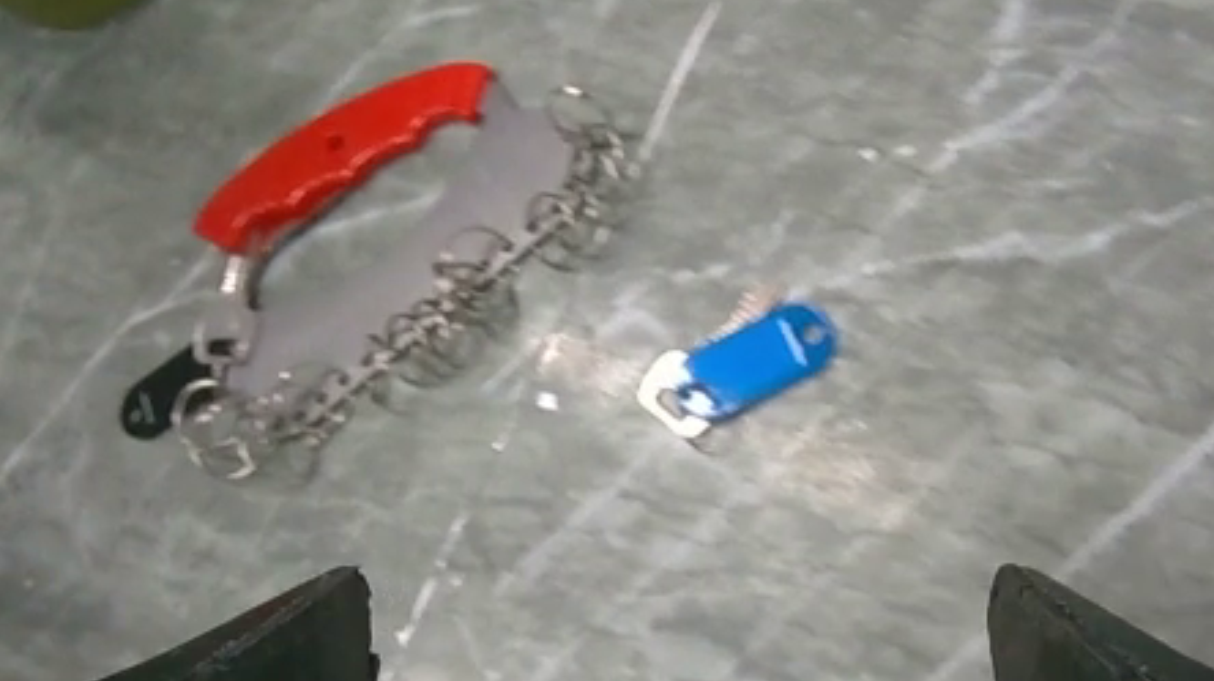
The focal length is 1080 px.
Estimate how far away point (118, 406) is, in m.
0.385
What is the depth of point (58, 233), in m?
0.411
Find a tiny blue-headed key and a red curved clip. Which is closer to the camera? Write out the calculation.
Tiny blue-headed key: at (704, 384), depth ≈ 31.1 cm
Red curved clip: at (326, 157), depth ≈ 36.8 cm
Depths: 31.1 < 36.8
Closer to the camera: tiny blue-headed key
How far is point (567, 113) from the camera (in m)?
0.351
